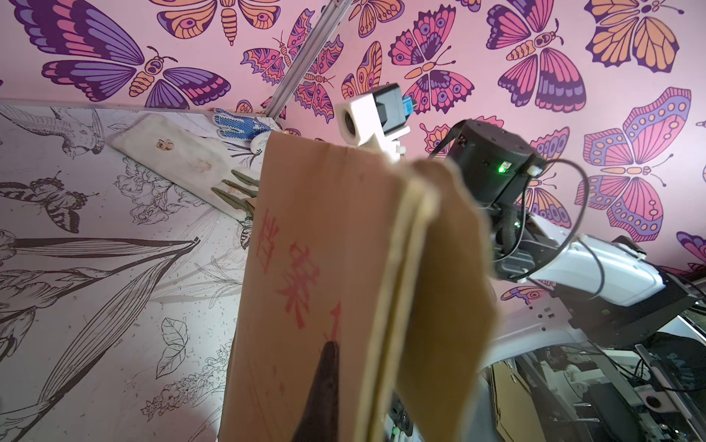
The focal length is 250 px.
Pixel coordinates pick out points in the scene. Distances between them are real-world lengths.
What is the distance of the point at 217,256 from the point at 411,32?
2.245ft

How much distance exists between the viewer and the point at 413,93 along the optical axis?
68.6 cm

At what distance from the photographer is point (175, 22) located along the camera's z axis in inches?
17.62

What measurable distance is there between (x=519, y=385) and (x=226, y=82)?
139.2cm

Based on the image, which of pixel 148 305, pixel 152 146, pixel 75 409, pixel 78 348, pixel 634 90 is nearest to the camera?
pixel 75 409

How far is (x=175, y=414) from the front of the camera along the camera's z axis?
28.7 cm

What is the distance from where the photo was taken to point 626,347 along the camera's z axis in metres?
0.346

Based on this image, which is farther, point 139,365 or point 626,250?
point 626,250

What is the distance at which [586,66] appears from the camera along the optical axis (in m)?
0.534

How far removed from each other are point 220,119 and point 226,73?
0.363ft

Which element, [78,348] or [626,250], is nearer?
[78,348]

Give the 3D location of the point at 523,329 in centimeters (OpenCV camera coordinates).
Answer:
(30.4, 17.6, 41.3)

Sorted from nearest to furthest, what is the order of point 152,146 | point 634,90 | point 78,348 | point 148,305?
point 78,348
point 148,305
point 152,146
point 634,90

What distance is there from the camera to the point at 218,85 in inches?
24.62

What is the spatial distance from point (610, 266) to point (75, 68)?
2.621 feet

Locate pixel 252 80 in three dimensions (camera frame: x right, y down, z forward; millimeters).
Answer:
(-251, -359, 700)

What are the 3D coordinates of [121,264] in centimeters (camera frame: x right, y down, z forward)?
(-29.3, 5.9, 33.1)

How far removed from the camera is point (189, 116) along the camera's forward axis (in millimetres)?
575

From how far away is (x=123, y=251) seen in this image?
13.44 inches

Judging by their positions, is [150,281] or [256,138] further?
[256,138]

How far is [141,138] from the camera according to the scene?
451 millimetres

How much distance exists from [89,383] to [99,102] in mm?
449

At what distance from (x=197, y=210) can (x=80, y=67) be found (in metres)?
0.270
